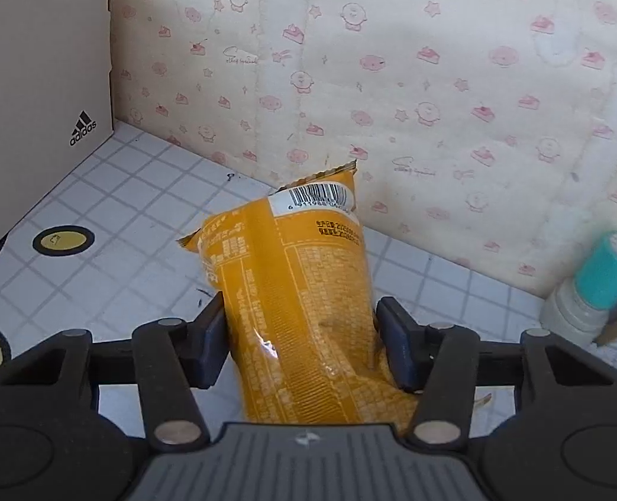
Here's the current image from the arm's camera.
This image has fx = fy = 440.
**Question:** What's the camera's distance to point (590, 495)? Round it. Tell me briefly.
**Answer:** In camera coordinates, point (590, 495) has a depth of 0.04 meters.

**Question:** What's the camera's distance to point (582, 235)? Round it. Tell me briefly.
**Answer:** In camera coordinates, point (582, 235) has a depth of 0.19 meters.

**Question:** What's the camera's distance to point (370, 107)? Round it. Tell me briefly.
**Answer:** In camera coordinates, point (370, 107) has a depth of 0.20 meters.

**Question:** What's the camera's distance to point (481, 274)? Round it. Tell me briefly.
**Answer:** In camera coordinates, point (481, 274) has a depth of 0.23 meters.

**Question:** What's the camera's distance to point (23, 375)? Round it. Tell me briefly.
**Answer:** In camera coordinates, point (23, 375) has a depth of 0.07 meters.

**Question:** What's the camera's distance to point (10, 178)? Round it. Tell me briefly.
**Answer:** In camera coordinates, point (10, 178) has a depth of 0.18 meters.

